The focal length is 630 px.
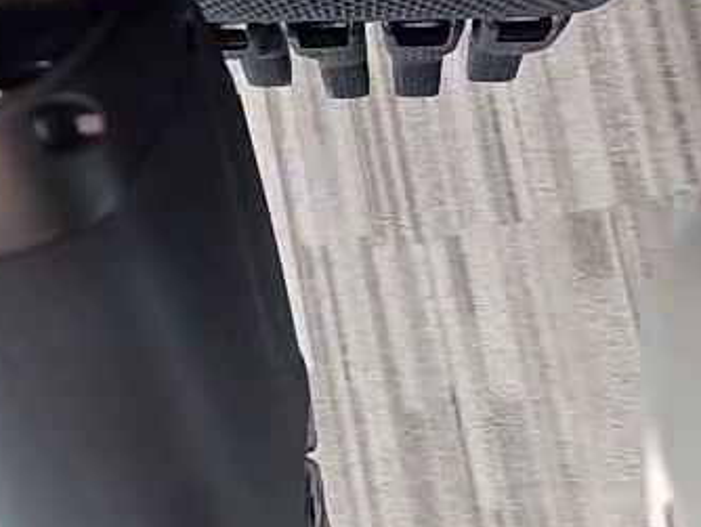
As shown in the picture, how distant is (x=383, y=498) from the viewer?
783mm

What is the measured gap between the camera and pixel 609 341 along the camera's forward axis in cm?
63.7

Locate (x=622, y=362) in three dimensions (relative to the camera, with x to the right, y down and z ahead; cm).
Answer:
(26.7, 9.5, 63.5)

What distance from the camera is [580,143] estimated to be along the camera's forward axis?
0.623 meters

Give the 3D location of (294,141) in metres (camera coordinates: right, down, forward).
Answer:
(-0.070, -0.155, 0.789)

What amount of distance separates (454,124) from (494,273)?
16.9 cm

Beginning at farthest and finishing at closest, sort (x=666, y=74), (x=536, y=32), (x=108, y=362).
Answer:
(x=666, y=74)
(x=536, y=32)
(x=108, y=362)

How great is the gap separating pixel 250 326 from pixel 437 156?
0.659 meters

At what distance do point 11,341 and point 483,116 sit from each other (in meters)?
0.667

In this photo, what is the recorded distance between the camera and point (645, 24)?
57.7cm

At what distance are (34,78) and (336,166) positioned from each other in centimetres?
73.0

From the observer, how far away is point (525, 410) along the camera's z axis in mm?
690

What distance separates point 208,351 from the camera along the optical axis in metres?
0.057

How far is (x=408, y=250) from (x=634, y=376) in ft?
0.863

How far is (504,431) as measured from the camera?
705mm

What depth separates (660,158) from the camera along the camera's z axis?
587 mm

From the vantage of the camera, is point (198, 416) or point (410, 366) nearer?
point (198, 416)

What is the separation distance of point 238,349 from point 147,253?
16 millimetres

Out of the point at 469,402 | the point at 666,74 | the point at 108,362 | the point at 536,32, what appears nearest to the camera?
the point at 108,362

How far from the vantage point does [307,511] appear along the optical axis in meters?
0.081

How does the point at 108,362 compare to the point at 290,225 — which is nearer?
the point at 108,362

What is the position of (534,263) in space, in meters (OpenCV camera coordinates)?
(0.192, -0.001, 0.664)

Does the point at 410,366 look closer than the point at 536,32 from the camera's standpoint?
No
